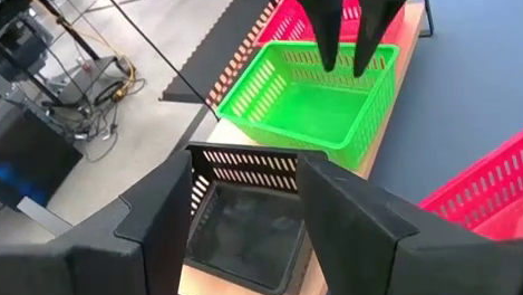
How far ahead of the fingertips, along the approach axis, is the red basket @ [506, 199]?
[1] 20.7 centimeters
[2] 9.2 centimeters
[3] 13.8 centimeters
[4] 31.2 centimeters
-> 3
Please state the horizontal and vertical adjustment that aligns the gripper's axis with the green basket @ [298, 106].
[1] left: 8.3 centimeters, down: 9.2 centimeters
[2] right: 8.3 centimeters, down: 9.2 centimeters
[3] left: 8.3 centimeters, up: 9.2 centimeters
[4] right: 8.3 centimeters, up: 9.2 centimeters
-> 2
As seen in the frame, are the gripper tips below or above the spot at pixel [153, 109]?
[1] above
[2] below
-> 2
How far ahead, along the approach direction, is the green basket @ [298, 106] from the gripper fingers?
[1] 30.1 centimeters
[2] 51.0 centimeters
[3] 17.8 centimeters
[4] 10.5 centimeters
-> 1
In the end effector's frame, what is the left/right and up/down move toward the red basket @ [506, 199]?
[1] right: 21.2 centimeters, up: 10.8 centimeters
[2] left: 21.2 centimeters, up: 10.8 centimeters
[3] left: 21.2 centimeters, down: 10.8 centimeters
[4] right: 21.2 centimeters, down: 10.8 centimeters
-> 4
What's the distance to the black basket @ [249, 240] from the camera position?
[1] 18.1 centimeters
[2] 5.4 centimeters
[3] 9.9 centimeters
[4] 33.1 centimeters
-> 4
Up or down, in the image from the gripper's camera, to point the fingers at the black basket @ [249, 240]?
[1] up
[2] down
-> 2
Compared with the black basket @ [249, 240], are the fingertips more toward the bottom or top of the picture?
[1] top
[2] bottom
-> 1
